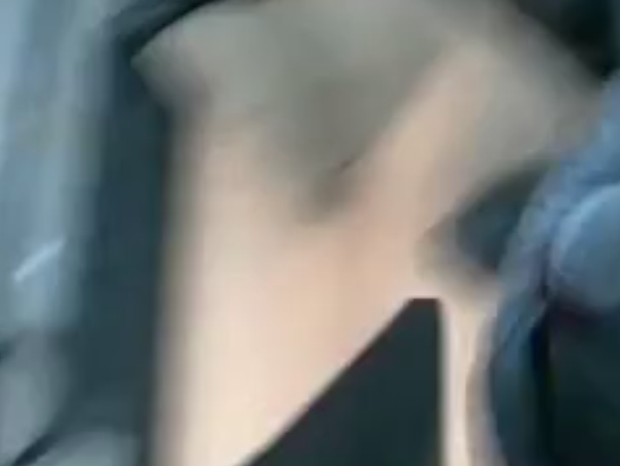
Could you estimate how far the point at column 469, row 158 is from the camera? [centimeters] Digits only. 43.7
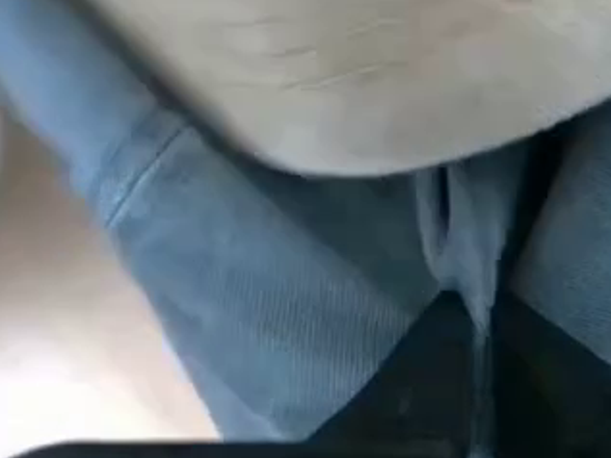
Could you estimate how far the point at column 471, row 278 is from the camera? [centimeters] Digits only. 9.9
